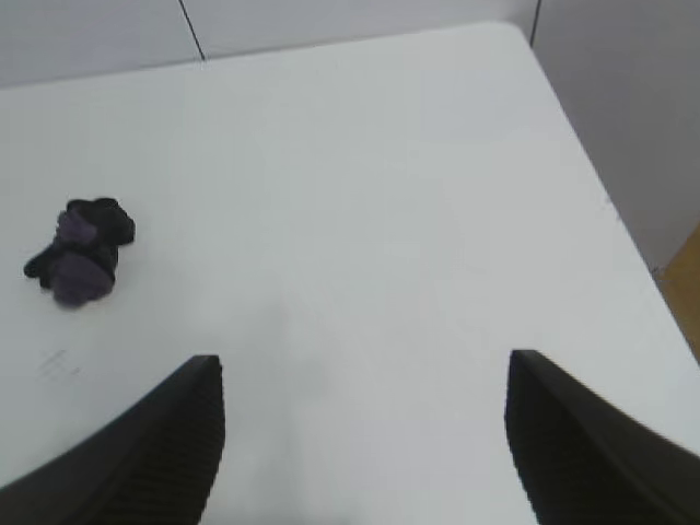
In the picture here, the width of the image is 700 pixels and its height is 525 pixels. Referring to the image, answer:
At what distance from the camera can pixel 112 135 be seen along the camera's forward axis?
23.22 inches

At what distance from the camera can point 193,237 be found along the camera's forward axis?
48.7cm

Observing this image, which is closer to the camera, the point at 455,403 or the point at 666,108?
the point at 455,403

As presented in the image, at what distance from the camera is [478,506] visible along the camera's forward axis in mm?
326

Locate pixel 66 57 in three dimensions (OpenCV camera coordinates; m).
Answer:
(-0.317, -0.213, 0.625)

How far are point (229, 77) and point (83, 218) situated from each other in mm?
279

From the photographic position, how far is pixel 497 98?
1.879 feet

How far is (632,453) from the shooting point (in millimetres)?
79

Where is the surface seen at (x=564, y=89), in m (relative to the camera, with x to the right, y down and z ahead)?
(0.257, -0.196, 0.685)

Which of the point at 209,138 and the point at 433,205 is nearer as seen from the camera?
the point at 433,205

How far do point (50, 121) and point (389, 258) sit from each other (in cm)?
42.0

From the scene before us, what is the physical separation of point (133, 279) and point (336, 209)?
7.02 inches

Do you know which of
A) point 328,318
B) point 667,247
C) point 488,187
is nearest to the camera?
point 328,318

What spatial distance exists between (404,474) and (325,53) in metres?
0.487

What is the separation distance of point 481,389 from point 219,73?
0.469 metres

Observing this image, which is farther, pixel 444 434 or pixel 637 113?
pixel 637 113

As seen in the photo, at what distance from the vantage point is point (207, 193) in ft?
1.712

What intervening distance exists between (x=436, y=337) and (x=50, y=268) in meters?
0.295

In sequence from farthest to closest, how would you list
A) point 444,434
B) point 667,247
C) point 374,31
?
point 667,247 > point 374,31 > point 444,434

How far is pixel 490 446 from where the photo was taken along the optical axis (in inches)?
13.72

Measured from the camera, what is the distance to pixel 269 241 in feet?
1.567

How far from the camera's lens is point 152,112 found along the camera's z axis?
2.005ft

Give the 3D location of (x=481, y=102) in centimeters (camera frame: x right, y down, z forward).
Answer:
(13.1, -15.1, 57.2)
